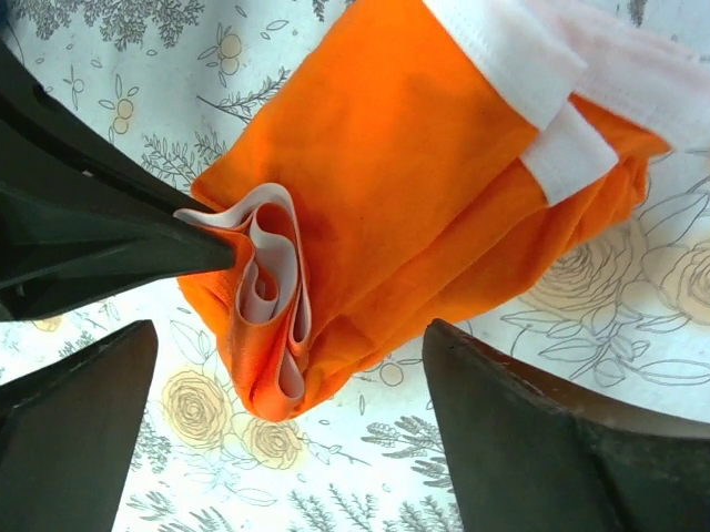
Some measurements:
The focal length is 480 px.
Is the floral cloth at x=165, y=69 left or right of the robot hand? left
How far forward of the tool tip is the floral cloth at x=165, y=69, along the tool axis? Use millimetres. ~124 mm
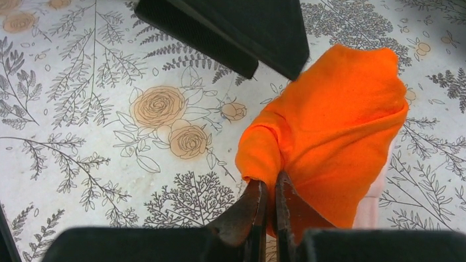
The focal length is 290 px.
Is the floral cloth at x=122, y=113 left or right of the robot hand? left
How far forward of the tool tip is the floral cloth at x=122, y=113, along the tool axis? Use millimetres. ~71 mm
